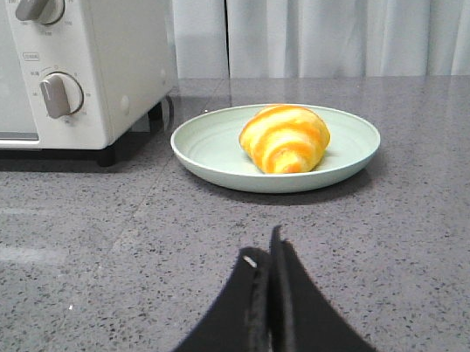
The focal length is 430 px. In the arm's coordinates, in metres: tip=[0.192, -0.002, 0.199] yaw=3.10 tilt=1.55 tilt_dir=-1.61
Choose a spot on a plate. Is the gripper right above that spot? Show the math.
Plate: at (202, 148)
Where the gripper would land: below the image
Error right in the image: about -0.068 m
Error up in the image: about 0.311 m
Image right, in the arm's axes = (cos(yaw), sin(yaw)) = (cos(3.10), sin(3.10)) = (-0.999, 0.042)
Image up, in the arm's axes = (-sin(yaw), cos(yaw)) = (-0.042, -0.999)
Move = error right * image right + error up * image up = -0.068 * (-0.999, 0.042) + 0.311 * (-0.042, -0.999) = (0.055, -0.314) m
New position = tip + move = (0.192, -0.002) + (0.055, -0.314) = (0.247, -0.316) m
Distance to move = sqrt(0.055^2 + (-0.314)^2) = 0.319 m
Lined up (within 0.02 m)? 0.319 >= 0.02, so no
